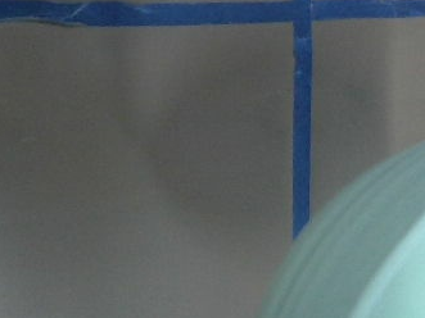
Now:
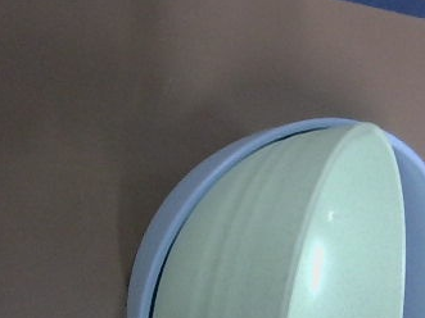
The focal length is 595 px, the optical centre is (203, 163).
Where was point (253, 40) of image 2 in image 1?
out of view
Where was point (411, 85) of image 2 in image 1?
out of view
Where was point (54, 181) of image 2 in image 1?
out of view
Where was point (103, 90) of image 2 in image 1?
out of view
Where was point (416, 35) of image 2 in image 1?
out of view
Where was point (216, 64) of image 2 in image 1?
out of view
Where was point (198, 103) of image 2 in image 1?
out of view
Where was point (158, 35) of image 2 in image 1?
out of view
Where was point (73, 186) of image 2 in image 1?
out of view
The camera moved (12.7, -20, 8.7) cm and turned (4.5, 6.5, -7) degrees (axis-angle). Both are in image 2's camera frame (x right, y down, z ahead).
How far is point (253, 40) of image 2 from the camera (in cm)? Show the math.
Same point in image 1: out of view, so can't triangulate
Estimated depth: about 24.2 cm
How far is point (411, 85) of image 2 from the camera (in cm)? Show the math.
Same point in image 1: out of view, so can't triangulate
Estimated depth: about 28.4 cm
